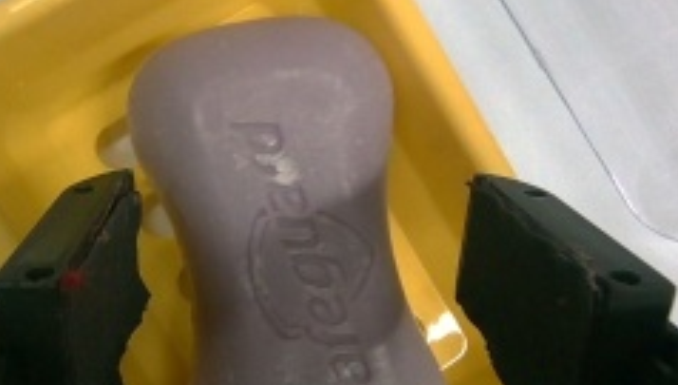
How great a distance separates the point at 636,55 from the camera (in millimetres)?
172

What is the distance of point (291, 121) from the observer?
0.262 feet

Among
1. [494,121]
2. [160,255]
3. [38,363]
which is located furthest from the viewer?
[494,121]

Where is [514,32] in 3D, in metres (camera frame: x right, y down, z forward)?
(0.043, -0.040, 0.164)

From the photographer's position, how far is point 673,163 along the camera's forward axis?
0.571ft

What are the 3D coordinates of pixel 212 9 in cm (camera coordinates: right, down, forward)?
(-2.8, -4.0, 13.3)

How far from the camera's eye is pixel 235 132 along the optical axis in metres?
0.08

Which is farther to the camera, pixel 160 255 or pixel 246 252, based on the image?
pixel 160 255

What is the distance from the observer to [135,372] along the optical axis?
0.12m

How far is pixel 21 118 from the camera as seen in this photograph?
4.68 inches

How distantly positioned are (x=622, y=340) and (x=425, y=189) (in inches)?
2.70

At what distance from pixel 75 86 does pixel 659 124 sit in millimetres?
146

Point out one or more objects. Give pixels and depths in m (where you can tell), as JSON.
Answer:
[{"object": "clear plastic lid", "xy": [670, 15]}, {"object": "yellow soap dish", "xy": [12, 72], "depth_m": 0.111}, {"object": "mauve soap bar", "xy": [303, 286], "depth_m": 0.081}]

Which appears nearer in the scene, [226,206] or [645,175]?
[226,206]

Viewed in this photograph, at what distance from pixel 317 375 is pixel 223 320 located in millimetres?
14

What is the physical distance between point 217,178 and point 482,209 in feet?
0.13

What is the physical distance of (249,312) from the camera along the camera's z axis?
8.1 cm

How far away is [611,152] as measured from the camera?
17.0cm
